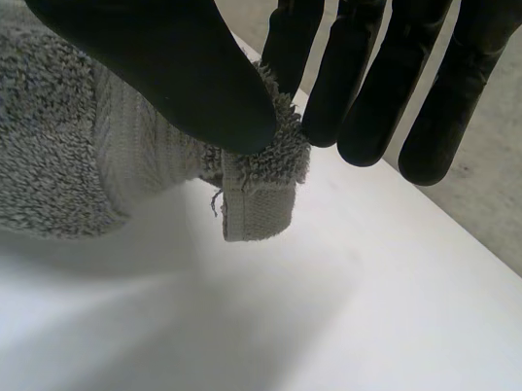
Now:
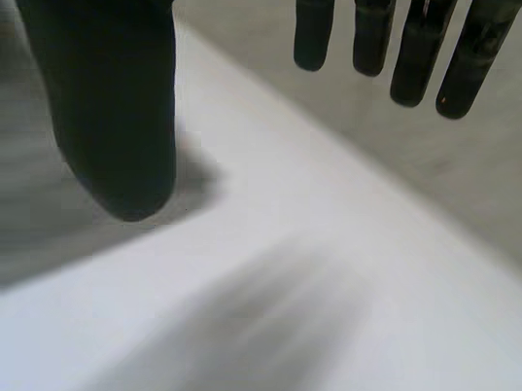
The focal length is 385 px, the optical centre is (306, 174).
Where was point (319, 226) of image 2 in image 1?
[343, 221]
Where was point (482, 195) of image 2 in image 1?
[498, 205]
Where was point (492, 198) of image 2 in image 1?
[508, 210]
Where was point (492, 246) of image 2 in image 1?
[503, 258]
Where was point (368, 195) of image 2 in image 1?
[387, 196]
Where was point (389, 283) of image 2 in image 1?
[412, 285]
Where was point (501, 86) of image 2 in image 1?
out of view
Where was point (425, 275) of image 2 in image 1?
[445, 281]
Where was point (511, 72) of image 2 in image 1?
out of view
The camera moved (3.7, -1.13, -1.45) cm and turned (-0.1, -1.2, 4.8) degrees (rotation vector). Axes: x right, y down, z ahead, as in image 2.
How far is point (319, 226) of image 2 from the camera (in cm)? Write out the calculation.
Same point in image 1: (343, 221)
Lens distortion: small
With the camera's turn undone = (343, 221) rotated by (0.1, 1.2, -4.8) degrees = (355, 217)
Parallax in x = 355 − 319 = 36 px
Pixels from centre = 355 − 306 = 49 px
Depth = (focal length × move right − pixels from centre × move ahead) / parallax = (385 × 3.7 − 49 × (-1.45)) / 36 = (1424.5 − (-71.05)) / 36 = 1495.55 / 36 = 41.5 cm
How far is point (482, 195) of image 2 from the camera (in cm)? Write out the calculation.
Same point in image 1: (498, 205)
Lens distortion: small
With the camera's turn undone = (498, 205) rotated by (0.1, 1.2, -4.8) degrees = (510, 188)
Parallax in x = 510 − 482 = 28 px
Pixels from centre = 510 − 306 = 204 px
Depth = (focal length × move right − pixels from centre × move ahead) / parallax = (385 × 3.7 − 204 × (-1.45)) / 28 = (1424.5 − (-295.8)) / 28 = 1720.3 / 28 = 61.4 cm
